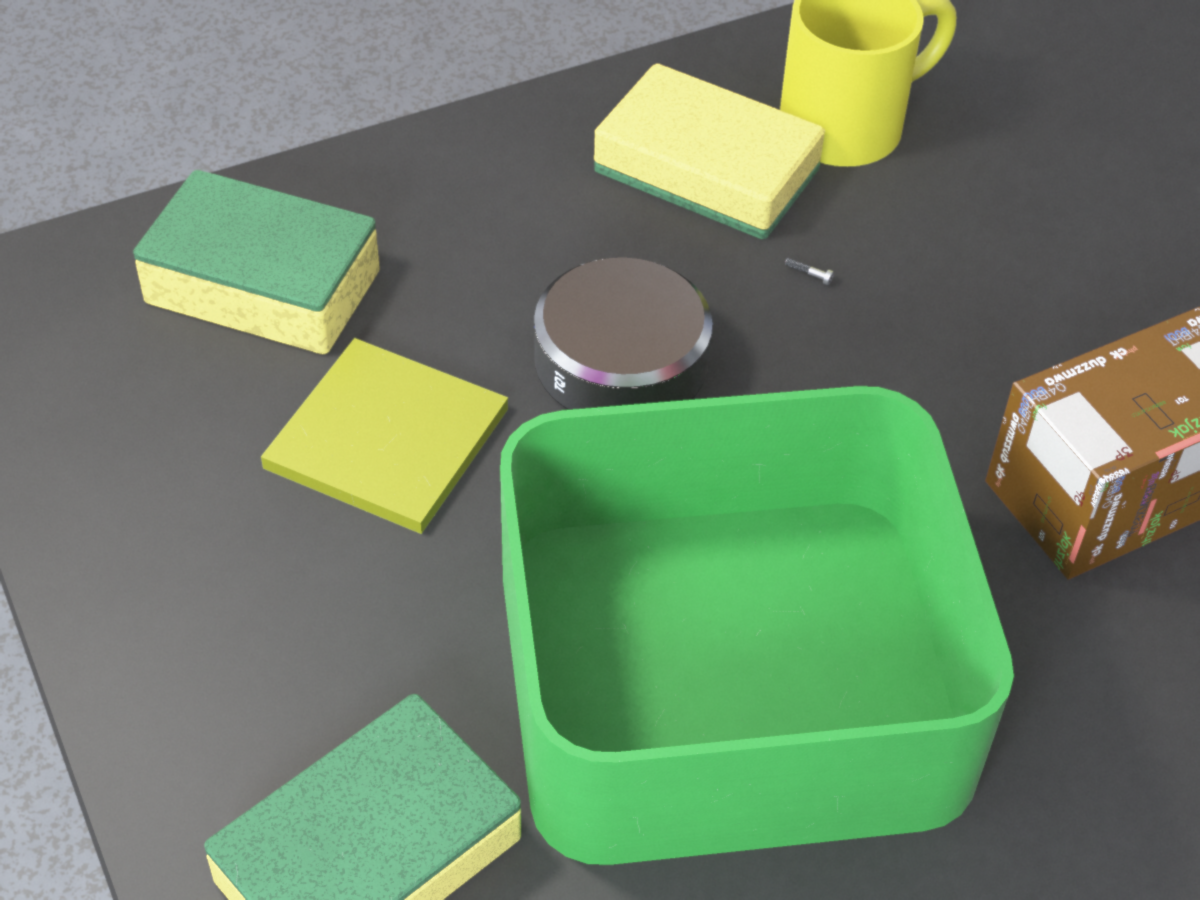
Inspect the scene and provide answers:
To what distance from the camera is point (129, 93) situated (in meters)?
2.069

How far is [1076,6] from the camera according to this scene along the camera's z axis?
1125 millimetres

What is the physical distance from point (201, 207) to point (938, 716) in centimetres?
43.6

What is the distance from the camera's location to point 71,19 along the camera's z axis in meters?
2.149

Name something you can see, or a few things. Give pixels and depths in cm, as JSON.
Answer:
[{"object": "bin", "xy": [745, 624], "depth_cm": 83.1}, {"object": "tile", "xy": [386, 435], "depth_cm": 88.8}]

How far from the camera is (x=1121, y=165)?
1.035m

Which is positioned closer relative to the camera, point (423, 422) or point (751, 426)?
point (751, 426)

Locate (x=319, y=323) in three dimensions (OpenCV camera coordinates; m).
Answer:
(-0.134, -0.061, 0.913)

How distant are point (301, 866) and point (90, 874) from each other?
0.822m

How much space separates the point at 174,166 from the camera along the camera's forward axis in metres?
1.996

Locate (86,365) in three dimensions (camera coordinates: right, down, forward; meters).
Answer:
(-0.249, -0.041, 0.923)

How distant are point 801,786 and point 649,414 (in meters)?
0.174

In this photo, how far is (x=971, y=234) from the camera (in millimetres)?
997

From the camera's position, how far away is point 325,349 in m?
0.927

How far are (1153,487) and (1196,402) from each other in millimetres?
42

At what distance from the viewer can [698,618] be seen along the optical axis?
83.3 cm

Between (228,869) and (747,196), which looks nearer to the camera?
(228,869)

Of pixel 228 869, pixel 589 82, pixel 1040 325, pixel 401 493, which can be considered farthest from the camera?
pixel 589 82
